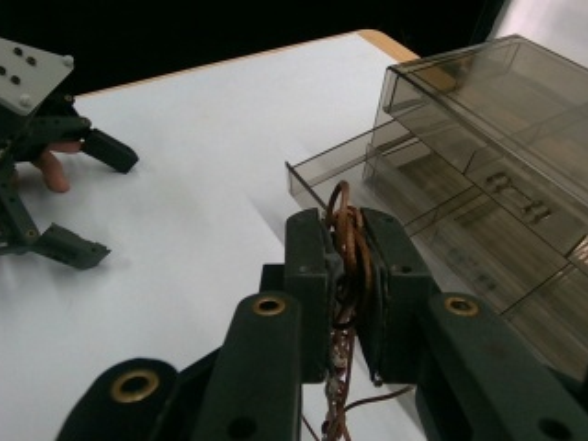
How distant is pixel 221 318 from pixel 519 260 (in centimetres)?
18.4

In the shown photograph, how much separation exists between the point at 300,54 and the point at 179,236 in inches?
11.73

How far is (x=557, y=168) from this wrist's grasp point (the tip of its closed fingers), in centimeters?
15.7

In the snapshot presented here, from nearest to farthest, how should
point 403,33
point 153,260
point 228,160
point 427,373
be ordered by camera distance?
point 427,373 → point 153,260 → point 228,160 → point 403,33

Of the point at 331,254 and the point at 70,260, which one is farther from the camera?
the point at 70,260

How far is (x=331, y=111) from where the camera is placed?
40.7cm

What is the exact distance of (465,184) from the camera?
245 mm

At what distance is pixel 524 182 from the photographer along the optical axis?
0.676ft

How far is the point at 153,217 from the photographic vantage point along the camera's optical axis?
310mm

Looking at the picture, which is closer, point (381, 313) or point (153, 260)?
point (381, 313)

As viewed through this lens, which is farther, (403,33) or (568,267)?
(403,33)

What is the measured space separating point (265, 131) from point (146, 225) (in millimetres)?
145

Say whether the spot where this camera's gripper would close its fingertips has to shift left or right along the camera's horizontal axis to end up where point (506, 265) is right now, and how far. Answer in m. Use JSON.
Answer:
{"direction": "right", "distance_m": 0.118}

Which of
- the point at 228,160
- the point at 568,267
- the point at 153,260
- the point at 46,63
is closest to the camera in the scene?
the point at 568,267

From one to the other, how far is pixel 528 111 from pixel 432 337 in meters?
0.228

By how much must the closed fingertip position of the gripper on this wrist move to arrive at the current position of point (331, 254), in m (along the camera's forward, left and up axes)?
(-0.024, 0.003, -0.001)

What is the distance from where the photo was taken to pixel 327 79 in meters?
0.448

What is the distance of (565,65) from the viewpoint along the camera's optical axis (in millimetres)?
278

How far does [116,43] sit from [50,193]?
86.2 centimetres

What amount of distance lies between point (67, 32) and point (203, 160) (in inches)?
33.81

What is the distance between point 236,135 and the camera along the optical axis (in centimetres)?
37.8

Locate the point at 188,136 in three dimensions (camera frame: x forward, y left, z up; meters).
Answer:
(0.375, 0.099, 0.078)

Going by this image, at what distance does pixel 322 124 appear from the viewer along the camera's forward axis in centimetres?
39.3

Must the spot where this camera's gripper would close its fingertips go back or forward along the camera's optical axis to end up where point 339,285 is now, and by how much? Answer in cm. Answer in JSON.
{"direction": "back", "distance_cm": 2.4}

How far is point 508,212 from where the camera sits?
0.221 m

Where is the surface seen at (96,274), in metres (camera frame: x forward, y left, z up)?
(0.275, 0.135, -0.037)

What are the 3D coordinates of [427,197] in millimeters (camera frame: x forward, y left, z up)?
(278, -94, 16)
